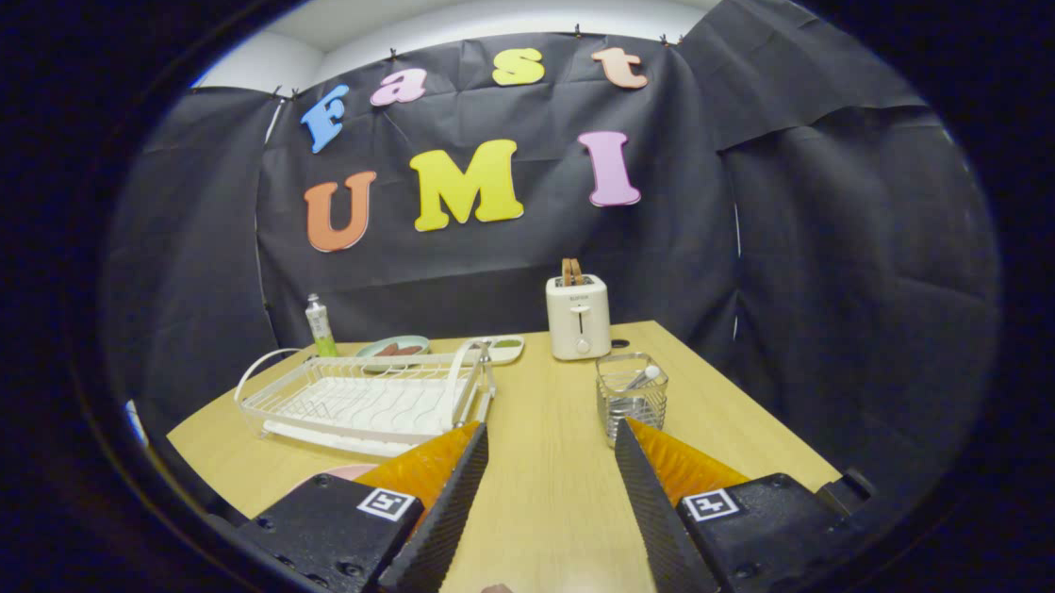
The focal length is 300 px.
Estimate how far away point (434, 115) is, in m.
0.772
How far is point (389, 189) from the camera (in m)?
0.810
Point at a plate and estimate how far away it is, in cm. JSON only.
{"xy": [345, 471], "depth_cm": 23.5}
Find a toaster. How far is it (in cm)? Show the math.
Pixel: (577, 316)
Opposite edges: (547, 319), (608, 314)
Size in pixels = √((608 − 547)² + (319 − 314)²) = 61 px
Real size ≈ 11.8 cm
Distance = focal length × real size / size in pixels = 300 × 11.8 / 61 = 58.0 cm
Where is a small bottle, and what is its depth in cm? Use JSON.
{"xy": [321, 326], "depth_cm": 59.5}
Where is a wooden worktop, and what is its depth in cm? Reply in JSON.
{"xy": [548, 506], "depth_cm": 23.1}
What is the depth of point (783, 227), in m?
0.671
